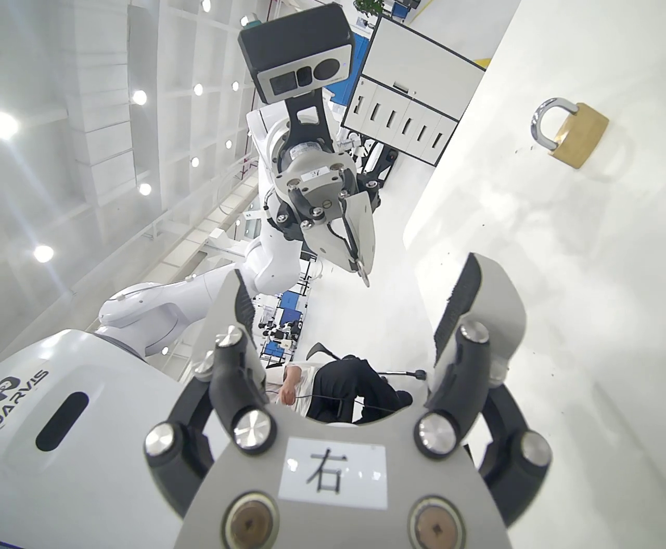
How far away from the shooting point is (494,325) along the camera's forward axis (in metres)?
0.07

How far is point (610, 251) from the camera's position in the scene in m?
0.16

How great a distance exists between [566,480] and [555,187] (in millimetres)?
231

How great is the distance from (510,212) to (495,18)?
2.58 m

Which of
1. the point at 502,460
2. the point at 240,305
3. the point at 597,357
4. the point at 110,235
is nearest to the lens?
the point at 502,460

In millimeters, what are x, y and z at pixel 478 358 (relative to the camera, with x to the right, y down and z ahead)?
(40, 26, 68)

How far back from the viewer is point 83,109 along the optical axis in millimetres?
2486

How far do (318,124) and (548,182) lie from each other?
22.6 centimetres

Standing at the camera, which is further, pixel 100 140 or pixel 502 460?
pixel 100 140

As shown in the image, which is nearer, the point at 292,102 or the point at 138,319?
the point at 292,102

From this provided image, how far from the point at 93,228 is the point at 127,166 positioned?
3.126ft

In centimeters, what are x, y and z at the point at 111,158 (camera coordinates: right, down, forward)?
(-285.9, -134.8, 303.3)

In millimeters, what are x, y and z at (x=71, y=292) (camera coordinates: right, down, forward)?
(-3515, 402, 3102)

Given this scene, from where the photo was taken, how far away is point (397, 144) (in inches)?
76.91

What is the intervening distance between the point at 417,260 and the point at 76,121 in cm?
391.0

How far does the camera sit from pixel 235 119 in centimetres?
490.2

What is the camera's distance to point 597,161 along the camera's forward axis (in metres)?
0.18

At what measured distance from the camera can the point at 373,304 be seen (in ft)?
8.27

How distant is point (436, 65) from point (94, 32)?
3402 millimetres

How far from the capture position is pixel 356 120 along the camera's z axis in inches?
72.83

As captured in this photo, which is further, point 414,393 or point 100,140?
point 100,140

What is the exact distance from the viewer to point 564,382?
0.17m

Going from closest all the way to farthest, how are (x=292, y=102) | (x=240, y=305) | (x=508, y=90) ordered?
1. (x=240, y=305)
2. (x=292, y=102)
3. (x=508, y=90)
